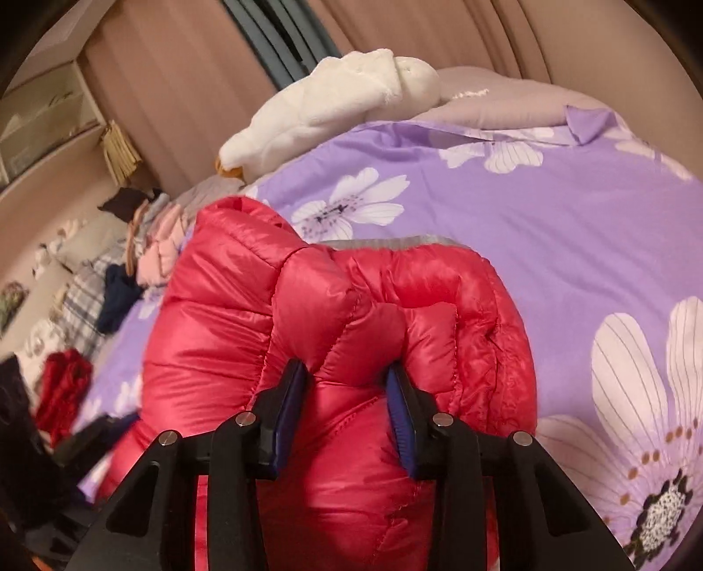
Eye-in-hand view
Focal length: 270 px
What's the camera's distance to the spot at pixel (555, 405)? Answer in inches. 4.0 inches
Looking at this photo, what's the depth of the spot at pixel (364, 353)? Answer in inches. 4.3 inches
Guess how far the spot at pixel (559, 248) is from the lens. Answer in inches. 6.4 inches
